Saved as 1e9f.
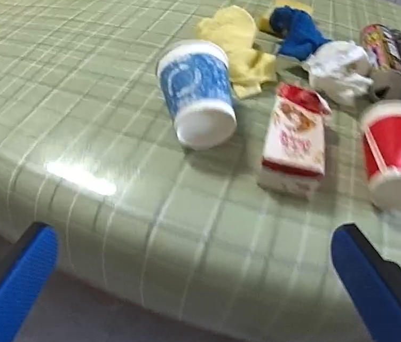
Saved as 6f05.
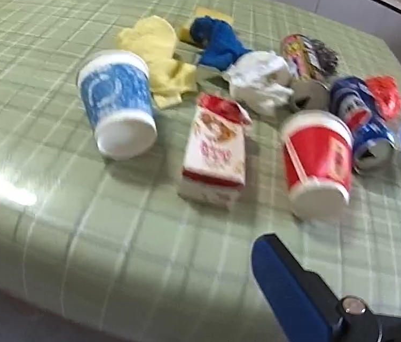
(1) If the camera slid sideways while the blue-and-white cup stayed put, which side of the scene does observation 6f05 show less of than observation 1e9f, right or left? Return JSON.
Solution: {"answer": "left"}
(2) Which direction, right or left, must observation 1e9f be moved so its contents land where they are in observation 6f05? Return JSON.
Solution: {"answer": "left"}
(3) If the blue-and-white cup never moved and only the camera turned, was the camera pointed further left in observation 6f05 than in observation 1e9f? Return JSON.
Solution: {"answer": "no"}
